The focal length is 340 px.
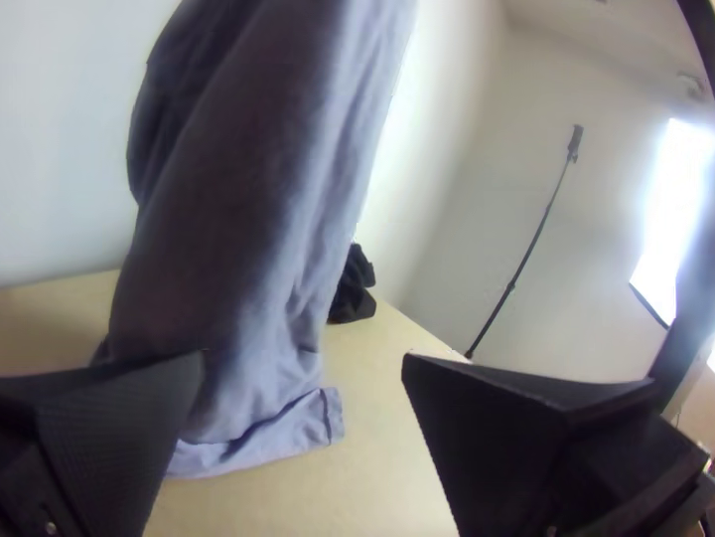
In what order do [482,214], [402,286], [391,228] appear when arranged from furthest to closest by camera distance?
1. [402,286]
2. [482,214]
3. [391,228]

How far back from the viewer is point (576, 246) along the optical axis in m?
1.432

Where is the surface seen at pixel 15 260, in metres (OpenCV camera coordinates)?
(-0.553, -0.018, 0.349)

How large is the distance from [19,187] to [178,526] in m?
0.516

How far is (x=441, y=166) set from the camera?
4.986 feet

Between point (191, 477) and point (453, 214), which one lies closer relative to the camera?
point (191, 477)

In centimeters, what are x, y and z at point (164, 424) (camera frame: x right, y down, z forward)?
(-4.9, 4.1, 7.2)

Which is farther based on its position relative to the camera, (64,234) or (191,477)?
(64,234)

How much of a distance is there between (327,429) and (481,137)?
1.675m

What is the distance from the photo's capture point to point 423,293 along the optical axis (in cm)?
189.4

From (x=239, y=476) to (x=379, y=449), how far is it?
0.161 m

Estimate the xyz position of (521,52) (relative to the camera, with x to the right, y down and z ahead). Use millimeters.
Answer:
(925, -1125, 1401)

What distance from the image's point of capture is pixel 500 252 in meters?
1.637

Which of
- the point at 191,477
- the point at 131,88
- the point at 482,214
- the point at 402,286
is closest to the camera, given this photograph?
the point at 191,477

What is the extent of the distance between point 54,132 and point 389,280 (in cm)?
153.3

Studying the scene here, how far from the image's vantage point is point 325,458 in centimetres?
31.2

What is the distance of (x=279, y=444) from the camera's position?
295mm

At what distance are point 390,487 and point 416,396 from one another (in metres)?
0.279

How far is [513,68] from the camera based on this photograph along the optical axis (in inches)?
56.95

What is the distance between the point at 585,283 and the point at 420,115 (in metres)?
1.116

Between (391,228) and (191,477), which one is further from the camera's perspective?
(391,228)

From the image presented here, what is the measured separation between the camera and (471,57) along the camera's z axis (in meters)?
1.253

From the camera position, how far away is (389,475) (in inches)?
12.57
